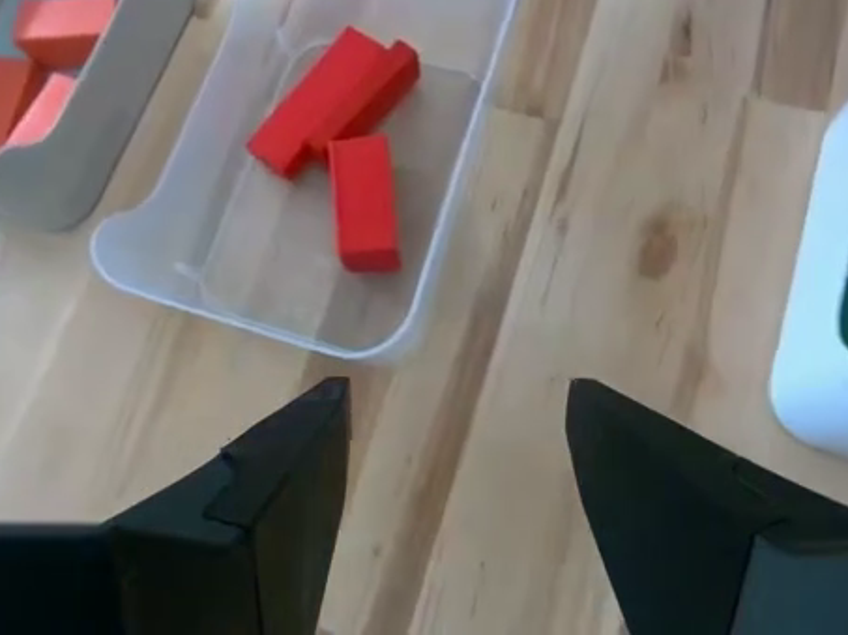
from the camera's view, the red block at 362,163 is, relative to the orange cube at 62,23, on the right.
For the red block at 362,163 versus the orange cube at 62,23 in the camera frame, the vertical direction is down.
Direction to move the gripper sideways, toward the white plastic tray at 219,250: left.
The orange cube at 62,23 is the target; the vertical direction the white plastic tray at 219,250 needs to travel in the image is up.
